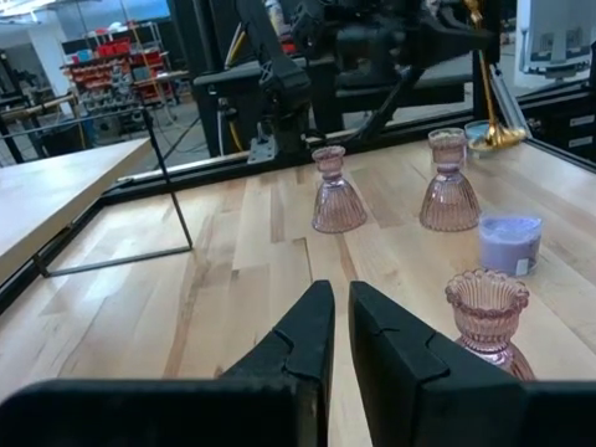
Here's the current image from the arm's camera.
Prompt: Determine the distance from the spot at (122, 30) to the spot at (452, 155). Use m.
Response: 3.890 metres

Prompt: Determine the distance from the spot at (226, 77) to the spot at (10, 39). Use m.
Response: 3.410 metres

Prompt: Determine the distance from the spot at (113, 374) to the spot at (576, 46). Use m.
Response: 3.599 metres

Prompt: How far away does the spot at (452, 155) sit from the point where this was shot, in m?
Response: 0.402 metres

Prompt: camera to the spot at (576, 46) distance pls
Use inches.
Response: 112.1 inches

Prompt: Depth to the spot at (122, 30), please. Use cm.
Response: 351.3 centimetres

